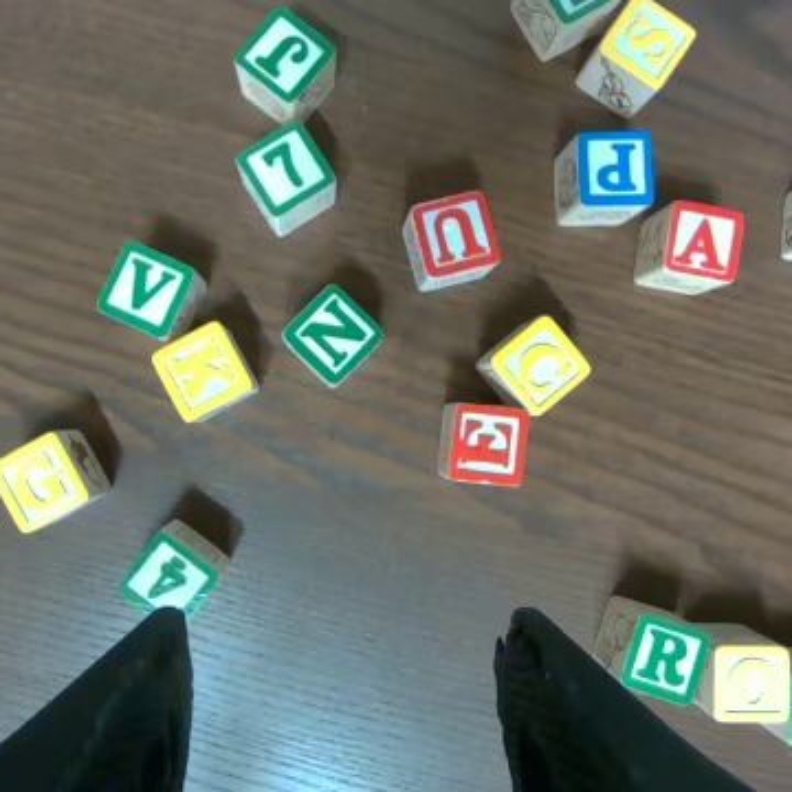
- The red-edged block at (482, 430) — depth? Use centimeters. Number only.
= 27.8
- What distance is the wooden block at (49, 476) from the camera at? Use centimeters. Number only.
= 27.3
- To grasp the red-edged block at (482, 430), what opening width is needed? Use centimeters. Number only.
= 3.2
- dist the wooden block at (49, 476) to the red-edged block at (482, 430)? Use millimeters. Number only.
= 168
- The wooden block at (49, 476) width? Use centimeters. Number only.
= 3.6
